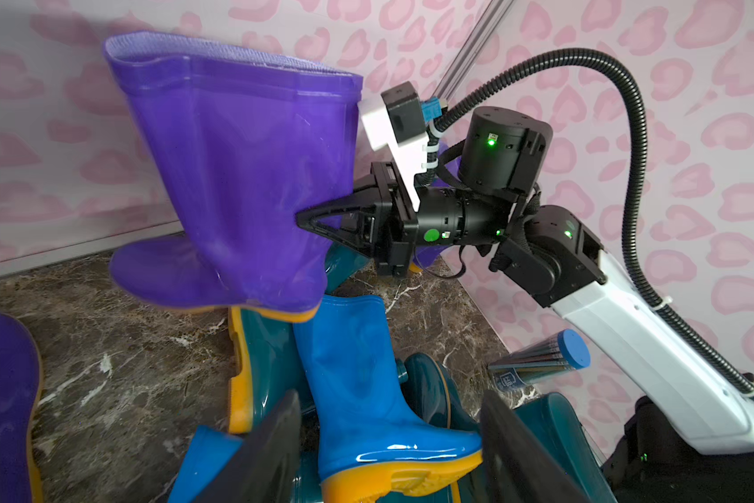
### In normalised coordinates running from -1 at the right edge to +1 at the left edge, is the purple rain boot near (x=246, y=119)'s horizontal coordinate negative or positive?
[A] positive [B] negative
A

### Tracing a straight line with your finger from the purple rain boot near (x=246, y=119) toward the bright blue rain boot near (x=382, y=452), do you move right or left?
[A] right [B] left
A

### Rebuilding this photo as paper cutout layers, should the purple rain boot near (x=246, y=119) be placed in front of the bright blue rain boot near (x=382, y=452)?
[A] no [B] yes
B

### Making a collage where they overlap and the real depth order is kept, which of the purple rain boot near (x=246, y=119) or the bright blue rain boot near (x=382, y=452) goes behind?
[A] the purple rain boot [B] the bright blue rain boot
B

